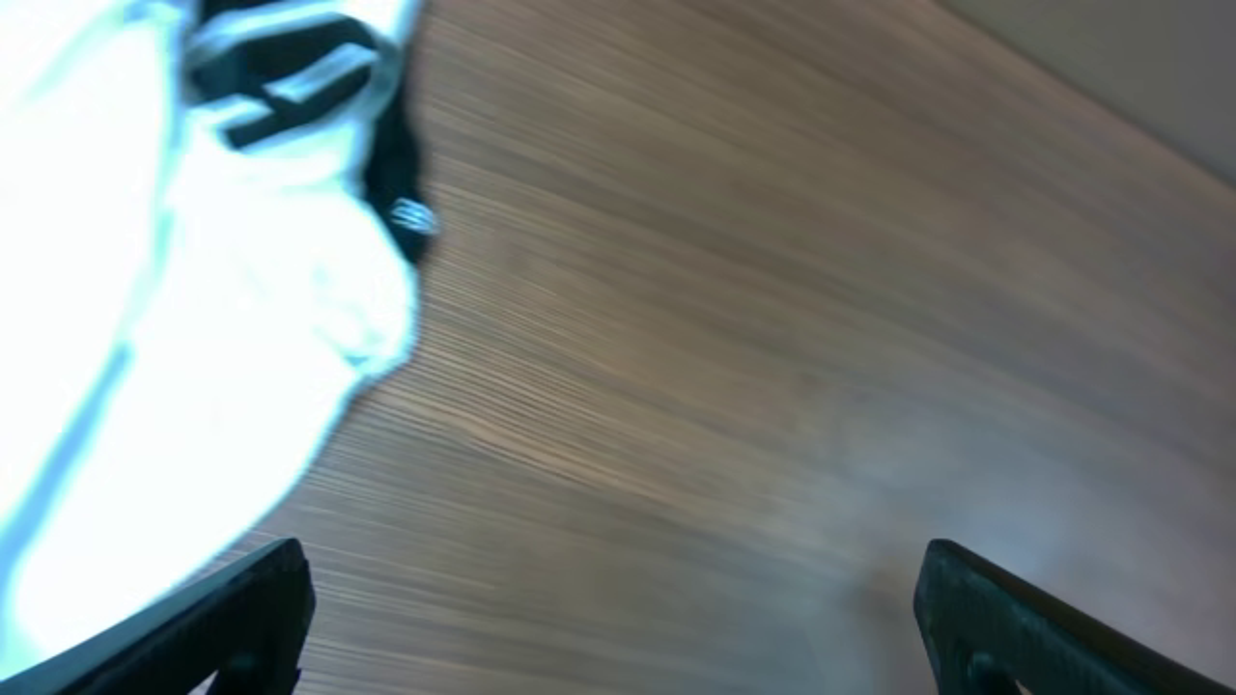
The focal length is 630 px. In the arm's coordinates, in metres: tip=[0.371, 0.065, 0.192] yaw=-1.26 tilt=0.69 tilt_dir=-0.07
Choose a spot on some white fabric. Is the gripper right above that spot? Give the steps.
White fabric: pixel (207, 280)
Spot straight below the gripper: (488, 496)
Error right in the image ≈ -0.116 m
Error up in the image ≈ 0.087 m
Image right, in the arm's axes = (cos(yaw), sin(yaw)) = (cos(-1.26), sin(-1.26)) = (0.306, -0.952)
Image up, in the arm's axes = (-sin(yaw), cos(yaw)) = (0.952, 0.306)
Move = error right · image right + error up · image up = -0.116 · (0.306, -0.952) + 0.087 · (0.952, 0.306) = (0.047, 0.137) m
New position = tip + move = (0.371, 0.065) + (0.047, 0.137) = (0.418, 0.202) m
Distance to move = √(0.047² + 0.137²) = 0.145 m
Lined up (within 0.02 m)? 0.145 ≥ 0.02, so no
